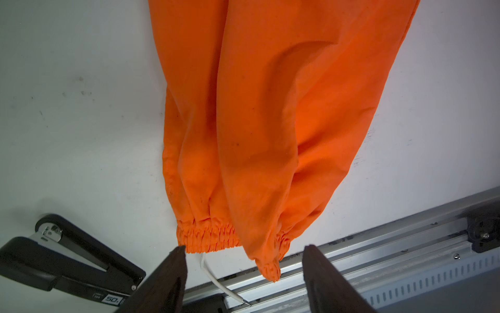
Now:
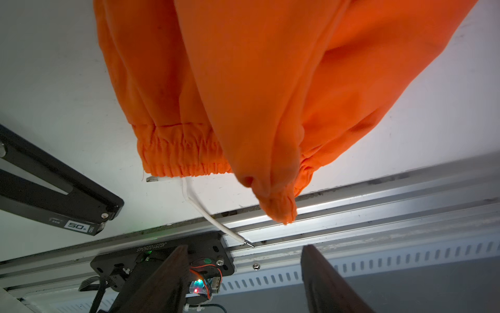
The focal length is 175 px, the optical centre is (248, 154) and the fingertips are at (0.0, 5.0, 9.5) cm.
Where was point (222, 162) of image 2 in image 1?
[233, 239]
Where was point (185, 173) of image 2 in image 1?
[209, 250]
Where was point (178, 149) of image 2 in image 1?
[207, 234]
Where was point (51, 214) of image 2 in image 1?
[95, 290]
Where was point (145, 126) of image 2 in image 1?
[189, 222]
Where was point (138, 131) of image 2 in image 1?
[184, 225]
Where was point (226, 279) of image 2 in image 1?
out of view
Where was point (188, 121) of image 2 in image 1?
[215, 216]
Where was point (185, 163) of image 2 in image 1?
[210, 243]
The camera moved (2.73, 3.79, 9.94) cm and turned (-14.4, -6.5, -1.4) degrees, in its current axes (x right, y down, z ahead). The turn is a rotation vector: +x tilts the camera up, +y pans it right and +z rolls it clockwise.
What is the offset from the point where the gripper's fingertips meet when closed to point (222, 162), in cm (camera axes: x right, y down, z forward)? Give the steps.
In image 1: (233, 239)
Lens distortion: small
Corrected for the turn = (233, 239) rotated by (14.4, 6.5, 1.4) degrees = (252, 189)
Disparity in x = 252 − 222 = 30 px
Pixels from centre = 252 − 248 = 4 px
Depth = (focal length × move right − pixels from centre × move ahead) / disparity = (175 × 2.73 − 4 × 9.94) / 30 = (477.75 − 39.76) / 30 = 437.99 / 30 = 14.6 cm
Right of the camera = (x − centre x) × depth / focal length = (222 − 248) × 14.6 / 175 = -2.2 cm
Down from the camera = (y − centre y) × depth / focal length = (162 − 154) × 14.6 / 175 = 0.7 cm
Offset = (right, down, depth) − fingertips = (-2.2, 0.7, 14.6) − (0.0, 5.0, 9.5) = (-2.2, -4.3, 5.1) cm
Is that point where the fingertips would close? no
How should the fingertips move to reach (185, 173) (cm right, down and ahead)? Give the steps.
In image 1: (209, 250)
Lens distortion: small
Corrected for the turn = (209, 250) rotated by (14.4, 6.5, 1.4) degrees = (231, 197)
Disparity in x = 231 − 185 = 46 px
Pixels from centre = 231 − 248 = -17 px
Depth = (focal length × move right − pixels from centre × move ahead) / disparity = (175 × 2.73 − (-17) × 9.94) / 46 = (477.75 − (-168.98)) / 46 = 646.73 / 46 = 14.1 cm
Right of the camera = (x − centre x) × depth / focal length = (185 − 248) × 14.1 / 175 = -5.1 cm
Down from the camera = (y − centre y) × depth / focal length = (173 − 154) × 14.1 / 175 = 1.5 cm
Offset = (right, down, depth) − fingertips = (-5.1, 1.5, 14.1) − (0.0, 5.0, 9.5) = (-5.1, -3.5, 4.6) cm
Is that point where the fingertips would close? no
